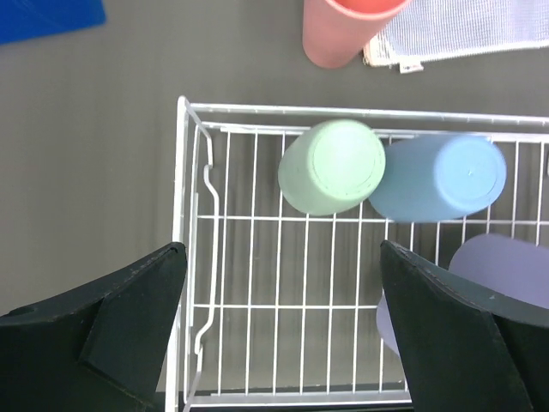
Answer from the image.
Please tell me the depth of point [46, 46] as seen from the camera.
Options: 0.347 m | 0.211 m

0.347 m

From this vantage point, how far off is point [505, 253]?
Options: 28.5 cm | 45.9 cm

28.5 cm

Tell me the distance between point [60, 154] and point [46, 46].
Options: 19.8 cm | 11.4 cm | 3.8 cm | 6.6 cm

11.4 cm

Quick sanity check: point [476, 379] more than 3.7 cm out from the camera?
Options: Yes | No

Yes

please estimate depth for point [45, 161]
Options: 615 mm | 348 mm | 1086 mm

348 mm

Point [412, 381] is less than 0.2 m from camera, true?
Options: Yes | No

Yes

